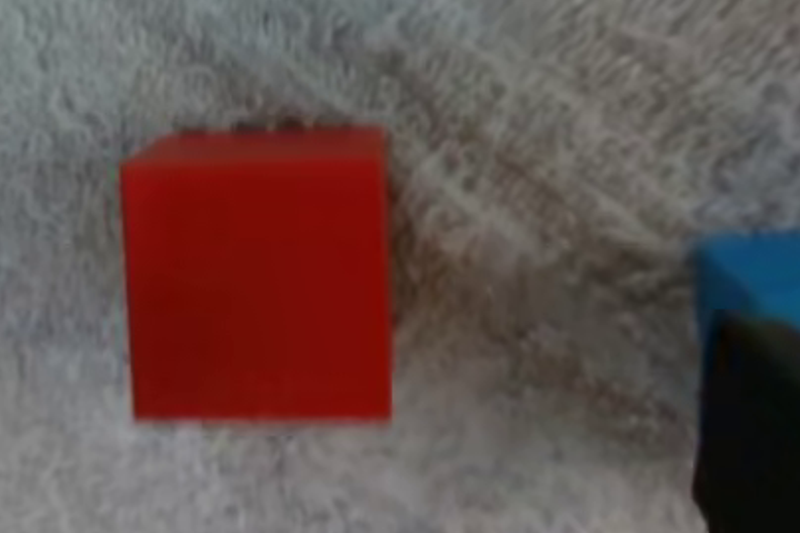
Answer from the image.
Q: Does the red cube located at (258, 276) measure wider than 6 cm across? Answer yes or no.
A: No.
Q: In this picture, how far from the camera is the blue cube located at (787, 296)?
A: 17.7 cm.
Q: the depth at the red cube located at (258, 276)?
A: 17.0 cm.
